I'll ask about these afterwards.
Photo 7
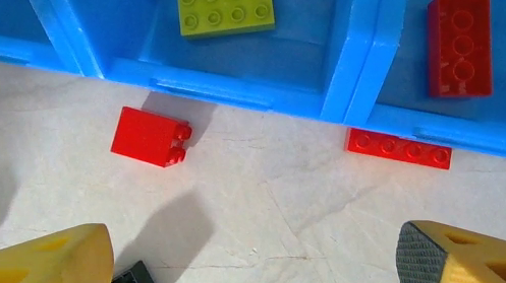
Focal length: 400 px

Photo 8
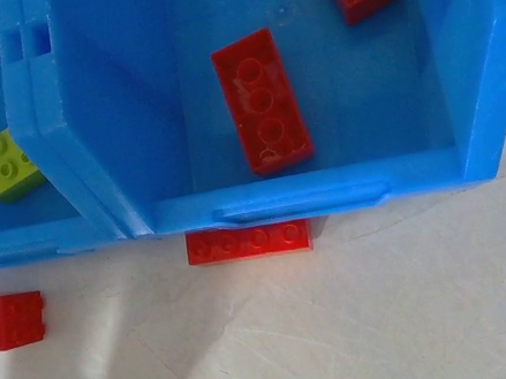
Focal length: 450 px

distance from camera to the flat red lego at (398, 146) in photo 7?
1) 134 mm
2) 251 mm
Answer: 2
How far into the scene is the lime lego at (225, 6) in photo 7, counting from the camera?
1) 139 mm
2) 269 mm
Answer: 2
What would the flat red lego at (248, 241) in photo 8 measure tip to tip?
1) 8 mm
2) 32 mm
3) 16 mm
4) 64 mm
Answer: 4
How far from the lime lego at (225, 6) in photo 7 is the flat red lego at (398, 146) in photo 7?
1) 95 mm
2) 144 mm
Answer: 2
